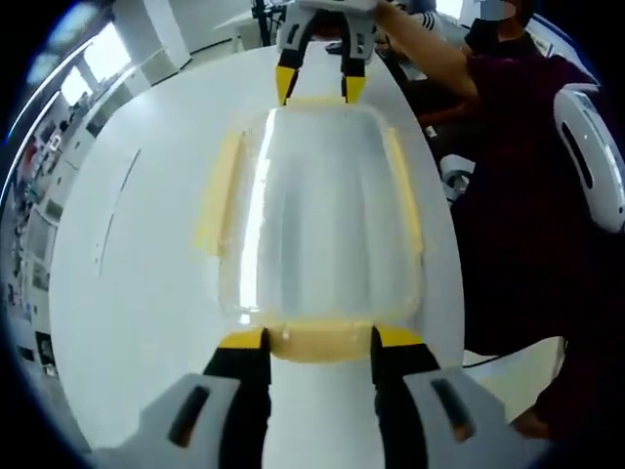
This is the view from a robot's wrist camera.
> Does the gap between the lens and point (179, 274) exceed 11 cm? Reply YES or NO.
YES
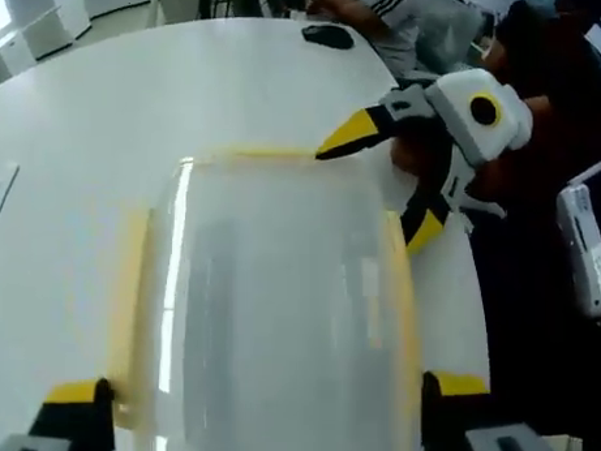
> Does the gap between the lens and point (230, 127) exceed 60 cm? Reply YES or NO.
NO
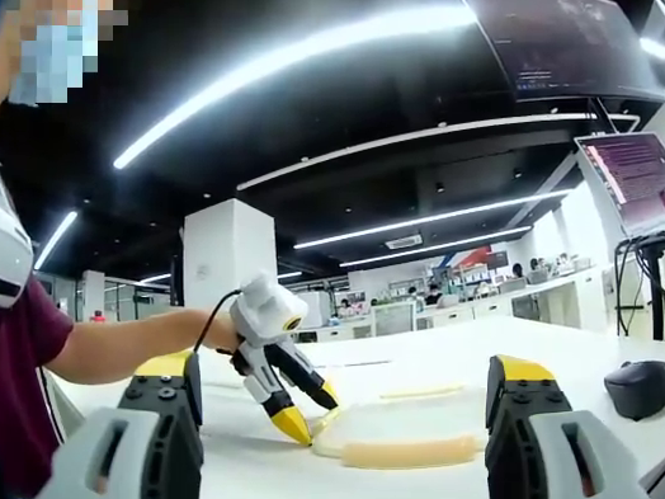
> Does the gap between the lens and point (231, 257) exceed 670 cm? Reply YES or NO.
NO
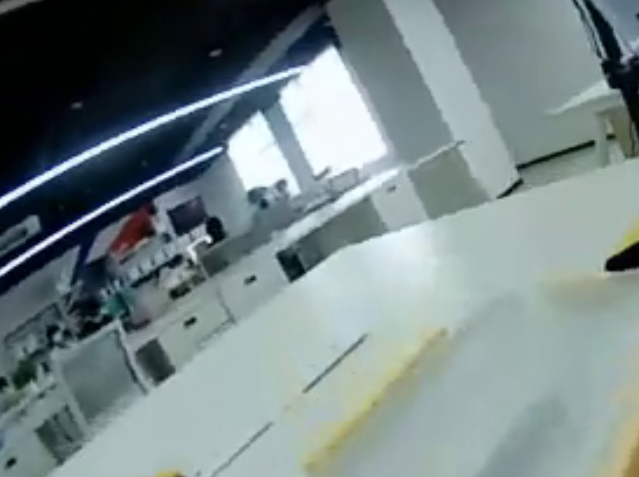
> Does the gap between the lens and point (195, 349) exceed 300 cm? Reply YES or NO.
NO
